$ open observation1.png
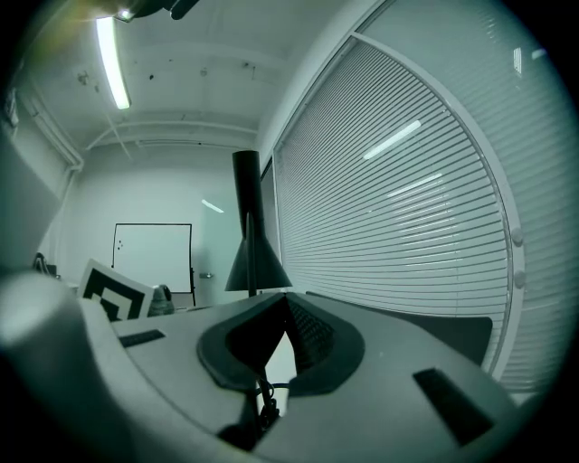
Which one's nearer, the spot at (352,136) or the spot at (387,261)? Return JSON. {"estimate": "spot at (387,261)"}
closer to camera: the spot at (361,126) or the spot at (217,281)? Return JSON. {"estimate": "spot at (361,126)"}
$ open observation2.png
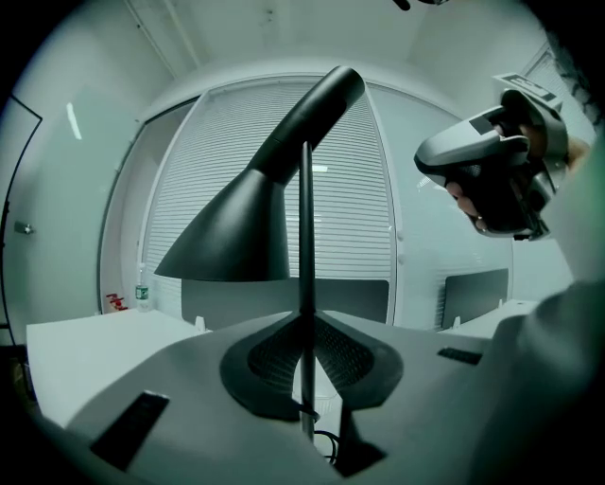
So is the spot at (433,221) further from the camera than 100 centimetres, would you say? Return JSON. {"estimate": false}
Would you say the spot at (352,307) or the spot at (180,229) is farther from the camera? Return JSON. {"estimate": "spot at (180,229)"}
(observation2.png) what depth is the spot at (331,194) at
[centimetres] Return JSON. {"estimate_cm": 54}
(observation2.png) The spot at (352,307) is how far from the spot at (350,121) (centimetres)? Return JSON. {"estimate_cm": 88}
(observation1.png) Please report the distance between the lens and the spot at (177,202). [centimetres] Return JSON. {"estimate_cm": 168}
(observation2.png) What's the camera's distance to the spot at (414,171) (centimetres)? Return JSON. {"estimate_cm": 56}
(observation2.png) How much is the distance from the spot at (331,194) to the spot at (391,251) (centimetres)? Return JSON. {"estimate_cm": 32}
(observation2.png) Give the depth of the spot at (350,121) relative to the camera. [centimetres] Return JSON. {"estimate_cm": 60}
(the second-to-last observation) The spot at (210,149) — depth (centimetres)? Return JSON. {"estimate_cm": 202}
